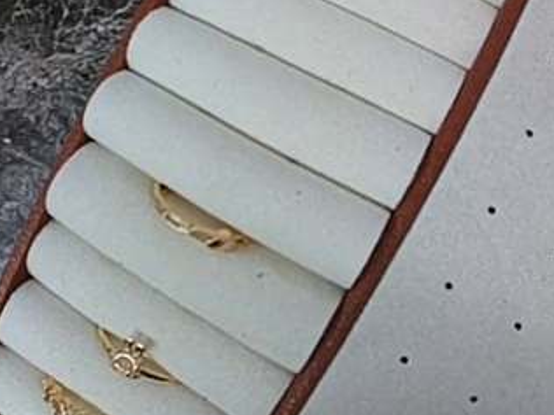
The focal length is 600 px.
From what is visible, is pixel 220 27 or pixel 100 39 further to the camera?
pixel 100 39

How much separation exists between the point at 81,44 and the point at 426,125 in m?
0.084

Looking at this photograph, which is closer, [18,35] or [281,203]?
[281,203]

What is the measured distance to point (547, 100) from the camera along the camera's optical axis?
0.305ft

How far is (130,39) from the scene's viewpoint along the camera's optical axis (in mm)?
106

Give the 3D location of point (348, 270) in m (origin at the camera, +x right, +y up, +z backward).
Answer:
(0.011, -0.010, -0.096)

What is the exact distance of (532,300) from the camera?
9.3 cm

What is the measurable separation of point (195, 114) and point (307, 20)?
0.026 meters

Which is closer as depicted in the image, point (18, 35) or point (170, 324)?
point (170, 324)

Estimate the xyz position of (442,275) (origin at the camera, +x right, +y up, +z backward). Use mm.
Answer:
(27, -11, -95)

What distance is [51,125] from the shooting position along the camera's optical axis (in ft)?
0.443

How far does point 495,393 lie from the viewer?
0.306ft

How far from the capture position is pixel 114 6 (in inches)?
5.25

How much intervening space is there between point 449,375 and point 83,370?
65 mm

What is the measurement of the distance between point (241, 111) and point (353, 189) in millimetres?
23

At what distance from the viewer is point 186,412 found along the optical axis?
0.101 meters

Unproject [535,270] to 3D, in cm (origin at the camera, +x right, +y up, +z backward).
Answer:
(4.3, -1.0, -9.3)

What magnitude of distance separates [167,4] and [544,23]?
0.067 meters

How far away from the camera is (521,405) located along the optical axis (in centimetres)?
9.2

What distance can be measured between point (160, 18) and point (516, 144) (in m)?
0.065

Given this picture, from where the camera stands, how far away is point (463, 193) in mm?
95
